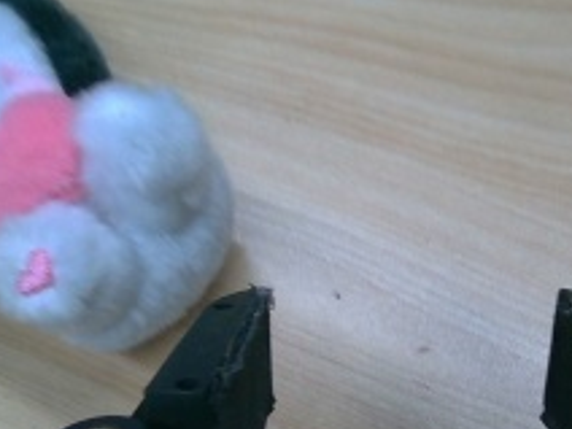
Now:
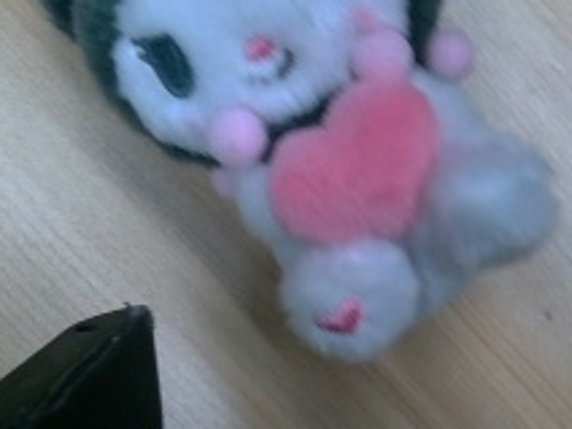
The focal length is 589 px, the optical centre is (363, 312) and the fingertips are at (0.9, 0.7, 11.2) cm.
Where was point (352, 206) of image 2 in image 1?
[10, 171]
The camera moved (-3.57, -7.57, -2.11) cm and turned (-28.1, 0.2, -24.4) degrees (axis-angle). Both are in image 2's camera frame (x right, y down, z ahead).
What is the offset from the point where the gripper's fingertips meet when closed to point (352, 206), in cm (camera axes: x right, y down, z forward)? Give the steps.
Same point in image 1: (10, 171)
Lens distortion: small
With the camera's turn undone = (10, 171) rotated by (28.1, -0.2, 24.4) degrees = (70, -420)
Shift in y = -420 - 206 = -626 px
Pixels from centre = -420 - 312 = -732 px
Depth = (focal length * move down - pixels from centre * move ahead) / shift = (589 * (-7.57) - (-732) * (-2.11)) / (-626) = (-4458.73 - 1544.52) / (-626) = -6003.25 / (-626) = 9.6 cm
Right of the camera = (x - centre x) * depth / focal length = (352 - 363) * 9.6 / 589 = -0.2 cm
Down from the camera = (y - centre y) * depth / focal length = (206 - 312) * 9.6 / 589 = -1.7 cm
Offset = (right, down, depth) - fingertips = (-0.2, -1.7, 9.6) - (0.9, 0.7, 11.2) = (-1.1, -2.4, -1.6) cm
Would the fingertips close on that exact spot? no
